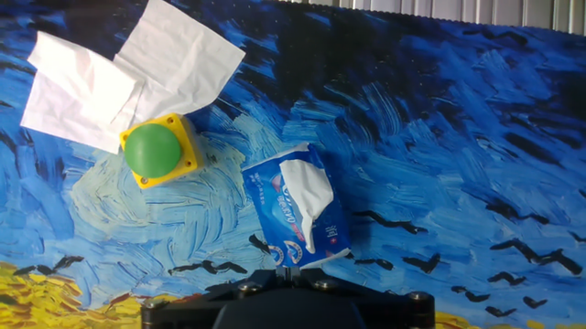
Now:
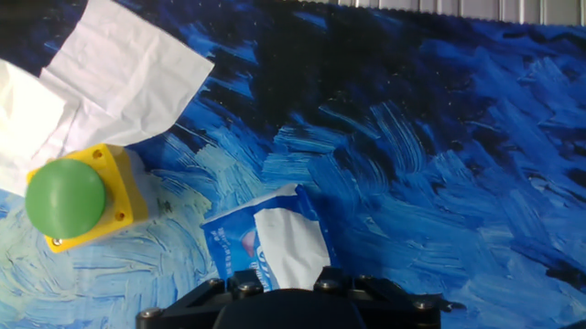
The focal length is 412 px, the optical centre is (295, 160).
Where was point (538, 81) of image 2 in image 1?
[487, 68]
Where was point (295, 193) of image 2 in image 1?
[307, 149]
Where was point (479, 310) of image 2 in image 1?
[437, 232]
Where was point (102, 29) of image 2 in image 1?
[158, 24]
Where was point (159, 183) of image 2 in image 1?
[207, 142]
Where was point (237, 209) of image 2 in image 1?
[267, 160]
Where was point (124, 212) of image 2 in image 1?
[191, 161]
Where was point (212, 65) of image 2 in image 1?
[244, 53]
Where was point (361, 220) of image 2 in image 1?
[354, 169]
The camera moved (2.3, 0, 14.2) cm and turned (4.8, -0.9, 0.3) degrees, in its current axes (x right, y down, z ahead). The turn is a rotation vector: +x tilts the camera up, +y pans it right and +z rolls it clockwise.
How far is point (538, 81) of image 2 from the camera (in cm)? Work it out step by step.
Same point in image 1: (487, 68)
Lens distortion: small
With the camera's turn undone = (487, 68) rotated by (-4.8, 0.9, -0.3) degrees = (492, 102)
Disparity in x = 492 − 538 = -46 px
Pixels from centre = 492 − 295 = 197 px
Depth = (focal length × move right − pixels from centre × move ahead) / disparity = (412 × 2.3 − 197 × 14.2) / (-46) = (947.6 − 2797.4) / (-46) = -1849.8 / (-46) = 40.2 cm
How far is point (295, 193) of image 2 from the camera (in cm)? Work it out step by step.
Same point in image 1: (307, 149)
Lens distortion: small
With the camera's turn undone = (307, 149) rotated by (-4.8, 0.9, -0.3) degrees = (314, 183)
Disparity in x = 314 − 295 = 19 px
Pixels from centre = 314 − 295 = 19 px
Depth = (focal length × move right − pixels from centre × move ahead) / disparity = (412 × 2.3 − 19 × 14.2) / 19 = (947.6 − 269.8) / 19 = 677.8 / 19 = 35.7 cm
